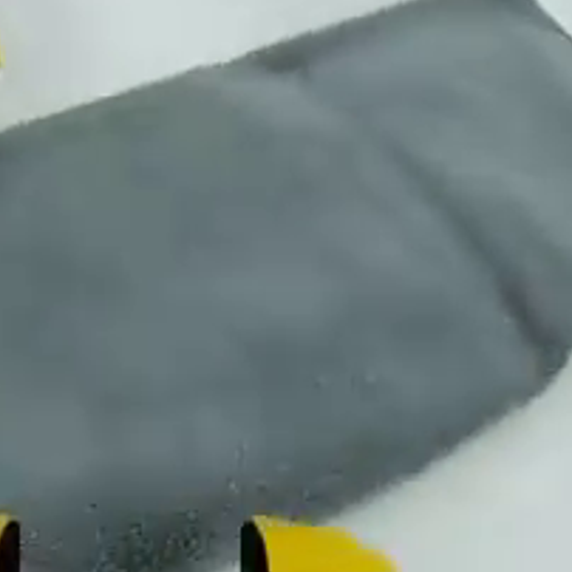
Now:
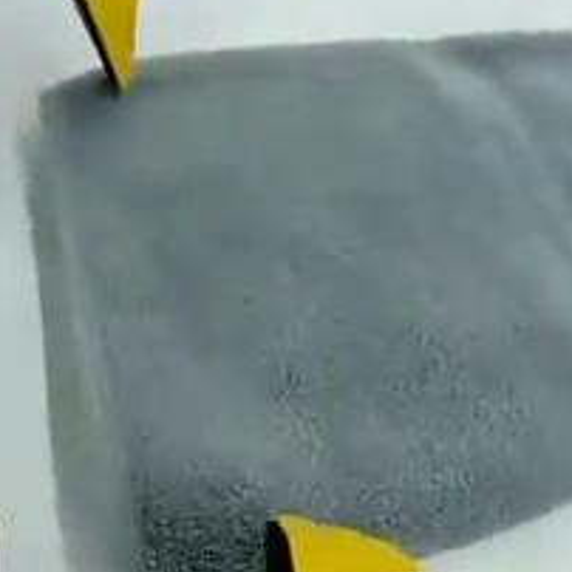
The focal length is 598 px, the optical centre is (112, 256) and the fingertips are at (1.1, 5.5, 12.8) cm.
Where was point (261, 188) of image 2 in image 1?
[88, 234]
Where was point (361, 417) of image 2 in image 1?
[215, 419]
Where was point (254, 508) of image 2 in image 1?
[119, 519]
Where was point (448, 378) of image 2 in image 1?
[295, 364]
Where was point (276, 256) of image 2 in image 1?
[111, 290]
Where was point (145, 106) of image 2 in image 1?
out of view
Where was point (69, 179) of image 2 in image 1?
out of view
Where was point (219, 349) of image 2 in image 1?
[73, 384]
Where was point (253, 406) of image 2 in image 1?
[111, 427]
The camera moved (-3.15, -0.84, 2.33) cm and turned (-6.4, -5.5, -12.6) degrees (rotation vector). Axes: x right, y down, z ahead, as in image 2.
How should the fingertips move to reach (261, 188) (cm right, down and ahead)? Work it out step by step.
In image 1: (88, 234)
Lens distortion: small
Corrected for the turn = (88, 234) rotated by (6.4, 5.5, 12.6) degrees = (158, 169)
Parallax in x = 158 − 261 = -103 px
Pixels from centre = 158 − 112 = 46 px
Depth = (focal length × move right − pixels from centre × move ahead) ÷ parallax = (598 × (-3.15) − 46 × 2.33) ÷ (-103) = (-1883.7 − 107.18) ÷ (-103) = -1990.88 ÷ (-103) = 19.3 cm
Right of the camera = (x − centre x) × depth ÷ focal length = (261 − 112) × 19.3 ÷ 598 = 4.8 cm
Down from the camera = (y − centre y) × depth ÷ focal length = (188 − 256) × 19.3 ÷ 598 = -2.2 cm
Offset = (right, down, depth) − fingertips = (4.8, -2.2, 19.3) − (1.1, 5.5, 12.8) = (3.7, -7.7, 6.5) cm
If I closed now, would that point be between the fingertips? no
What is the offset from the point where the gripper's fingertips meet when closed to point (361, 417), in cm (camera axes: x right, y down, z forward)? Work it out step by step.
In image 1: (215, 419)
Lens distortion: too large to triangulate
Depth by eye ≈ 15.0 cm
Right of the camera ≈ 6.8 cm
Down from the camera ≈ 4.4 cm
Offset = (right, down, depth) − fingertips = (6.8, 4.4, 15.0) − (1.1, 5.5, 12.8) = (5.7, -1.1, 2.2) cm
If I closed now, would that point be between the fingertips? no
